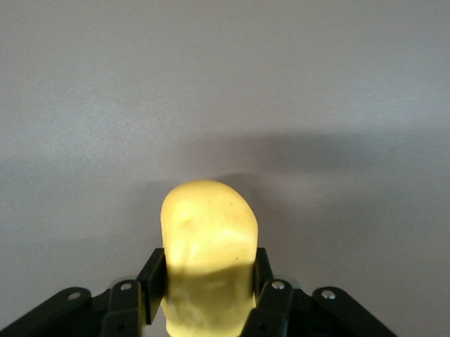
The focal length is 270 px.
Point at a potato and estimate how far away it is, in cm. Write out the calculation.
Position in the image: (208, 246)
Opposite edges: (165, 258), (255, 258)
Size in pixels = 255 - 165 = 90 px
Physical size: about 4.4 cm
Depth = focal length * physical size / size in pixels = 270 * 4.4 / 90 = 13.2 cm
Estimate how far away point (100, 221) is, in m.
0.201
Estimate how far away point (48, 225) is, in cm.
20.0
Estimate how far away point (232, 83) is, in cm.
19.4
